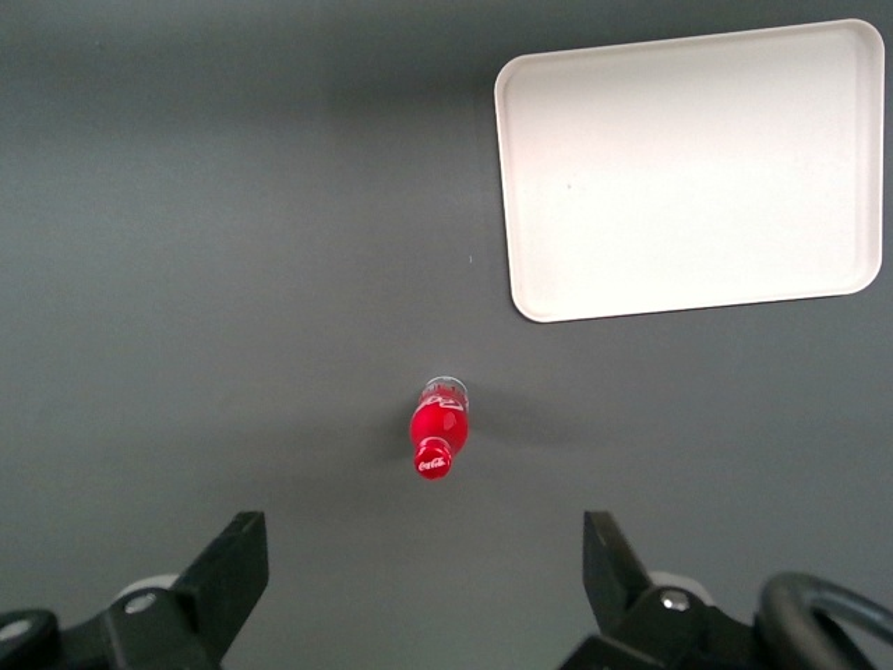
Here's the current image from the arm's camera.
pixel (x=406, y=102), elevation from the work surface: 0 in
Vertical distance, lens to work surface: 23 in
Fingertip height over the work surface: 17 in
